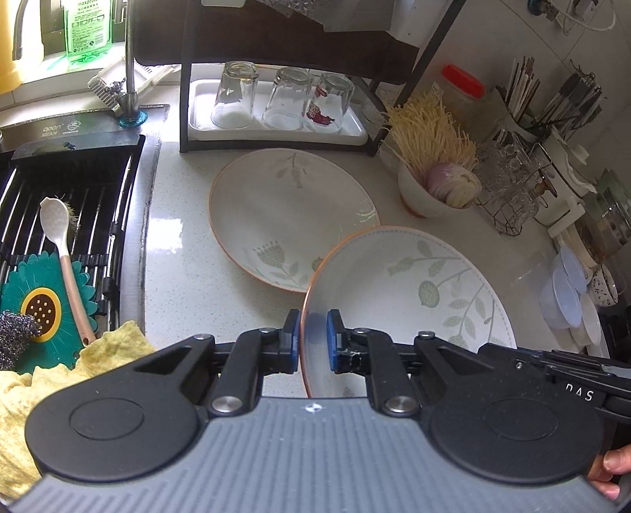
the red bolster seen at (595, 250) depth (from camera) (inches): Not in this picture
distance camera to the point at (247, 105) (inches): 15.3
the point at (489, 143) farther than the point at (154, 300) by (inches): 9.1
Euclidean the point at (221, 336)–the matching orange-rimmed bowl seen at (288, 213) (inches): 6.2
